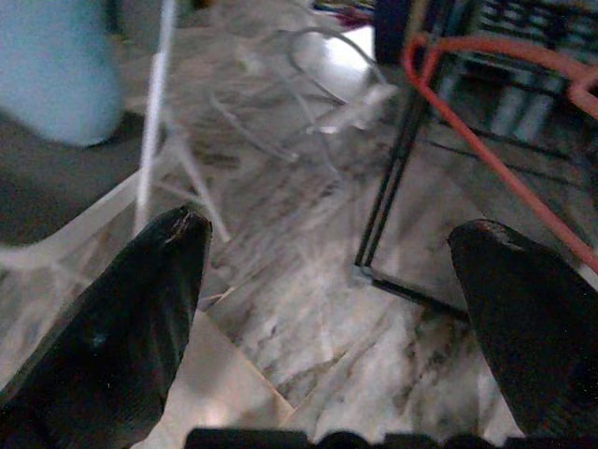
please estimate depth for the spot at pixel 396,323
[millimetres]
857 mm

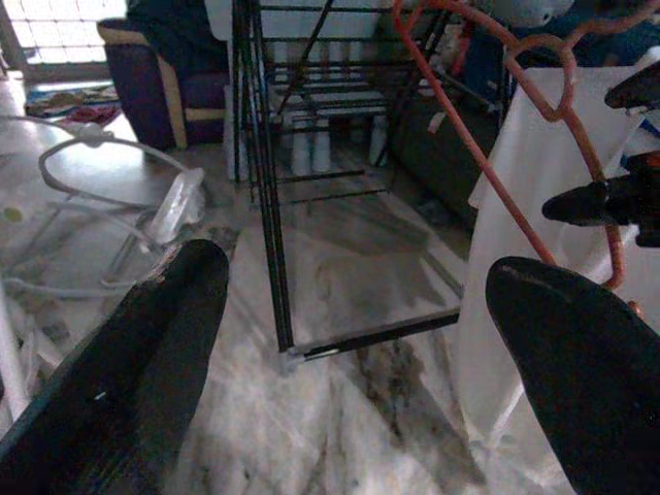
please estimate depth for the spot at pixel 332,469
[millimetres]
784 mm

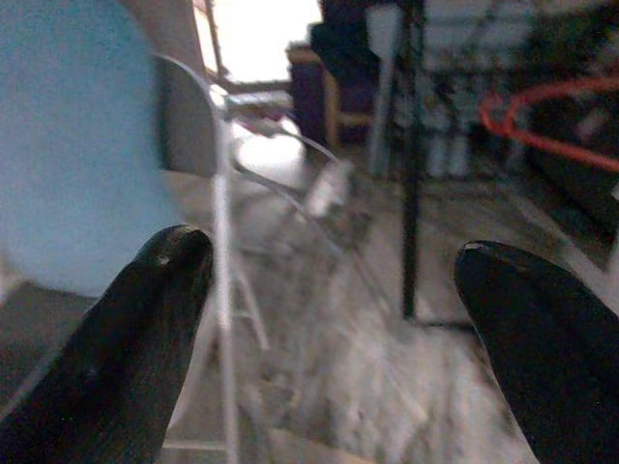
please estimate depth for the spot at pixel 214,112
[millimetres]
589 mm

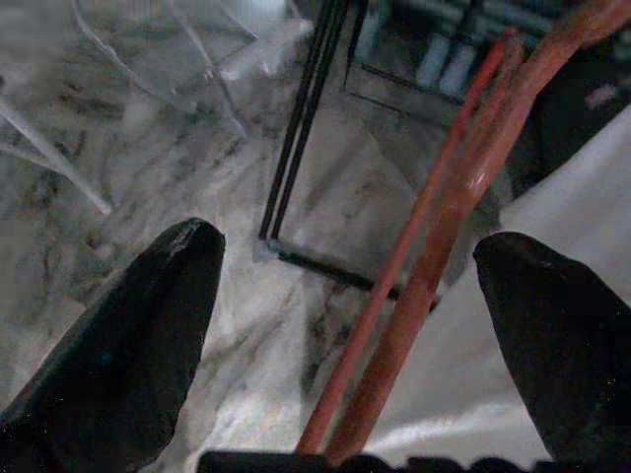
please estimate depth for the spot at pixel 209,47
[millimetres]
1154 mm

